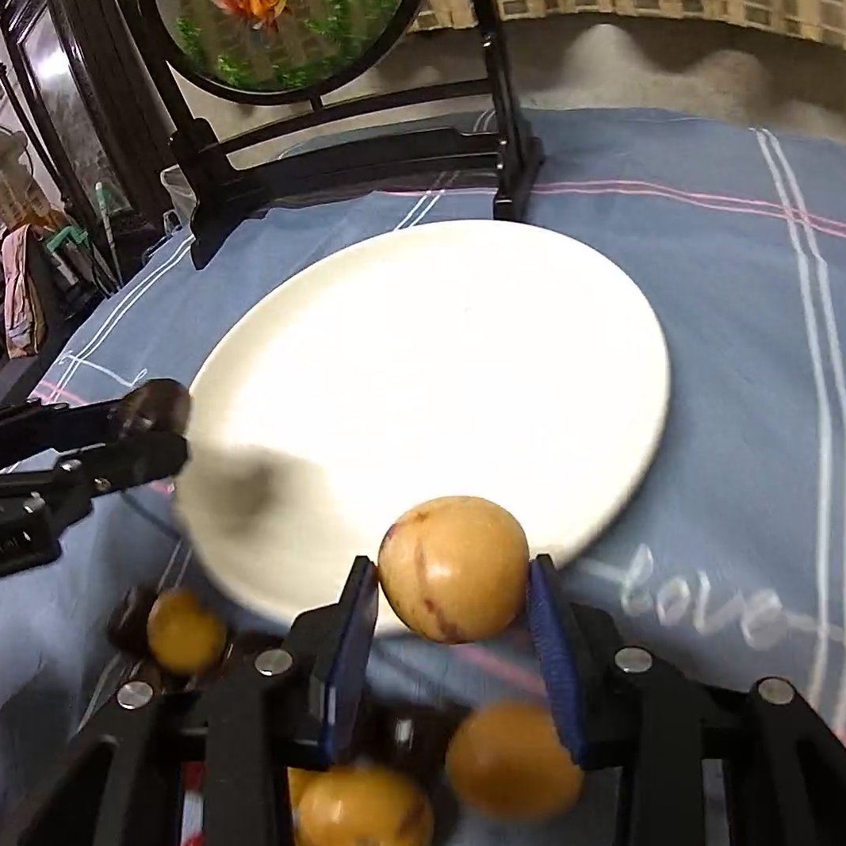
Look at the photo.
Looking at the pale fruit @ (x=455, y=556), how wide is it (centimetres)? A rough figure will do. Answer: 4 cm
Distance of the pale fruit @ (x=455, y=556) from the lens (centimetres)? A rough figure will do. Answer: 11 cm
